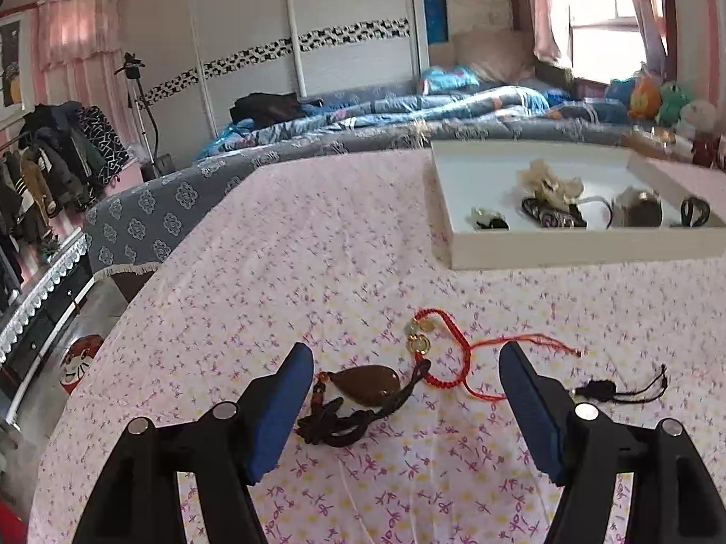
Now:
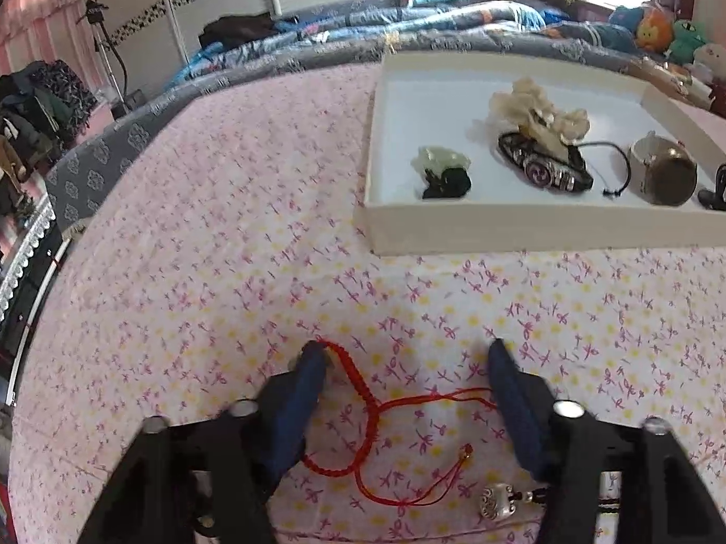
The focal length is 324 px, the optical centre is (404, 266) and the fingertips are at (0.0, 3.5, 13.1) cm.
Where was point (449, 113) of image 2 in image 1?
[485, 185]
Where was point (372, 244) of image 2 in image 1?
[450, 263]
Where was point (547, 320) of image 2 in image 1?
[564, 300]
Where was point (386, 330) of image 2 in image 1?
[467, 308]
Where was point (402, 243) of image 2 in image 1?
[471, 260]
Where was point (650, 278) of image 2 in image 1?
[632, 278]
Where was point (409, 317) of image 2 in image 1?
[481, 300]
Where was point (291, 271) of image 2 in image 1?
[397, 278]
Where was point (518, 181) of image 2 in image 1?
[537, 227]
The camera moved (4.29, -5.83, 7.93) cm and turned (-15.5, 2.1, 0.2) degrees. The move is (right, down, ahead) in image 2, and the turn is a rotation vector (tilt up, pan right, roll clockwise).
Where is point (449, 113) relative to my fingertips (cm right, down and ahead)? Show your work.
Match in image 1: (485, 185)
Lens distortion: small
Corrected for the turn = (485, 185) rotated by (15.5, -2.1, -0.2) degrees = (480, 83)
Disparity in x = 480 - 449 = 31 px
Pixels from centre = 480 - 404 = 76 px
Depth = (focal length × move right - pixels from centre × move ahead) / disparity = (324 × 4.29 - 76 × 7.93) / 31 = (1389.96 - 602.68) / 31 = 787.28 / 31 = 25.4 cm
Right of the camera ≈ 3.8 cm
Down from the camera ≈ -13.2 cm
Offset = (right, down, depth) - fingertips = (3.8, -13.2, 25.4) - (0.0, 3.5, 13.1) = (3.8, -16.7, 12.3) cm
Between the fingers? no
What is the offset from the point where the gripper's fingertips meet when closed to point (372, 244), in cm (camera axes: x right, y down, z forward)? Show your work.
Match in image 1: (450, 263)
Lens distortion: small
Corrected for the turn = (450, 263) rotated by (15.5, -2.1, -0.2) degrees = (439, 173)
Disparity in y = 173 - 244 = -71 px
Pixels from centre = 173 - 266 = -93 px
Depth = (focal length × move down - pixels from centre × move ahead) / disparity = (324 × (-5.83) - (-93) × 7.93) / (-71) = (-1888.92 - (-737.49)) / (-71) = -1151.43 / (-71) = 16.2 cm
Right of the camera = (x - centre x) × depth / focal length = (372 - 404) × 16.2 / 324 = -1.6 cm
Down from the camera = (y - centre y) × depth / focal length = (244 - 266) × 16.2 / 324 = -1.1 cm
Offset = (right, down, depth) - fingertips = (-1.6, -1.1, 16.2) - (0.0, 3.5, 13.1) = (-1.6, -4.6, 3.1) cm
Between the fingers? no
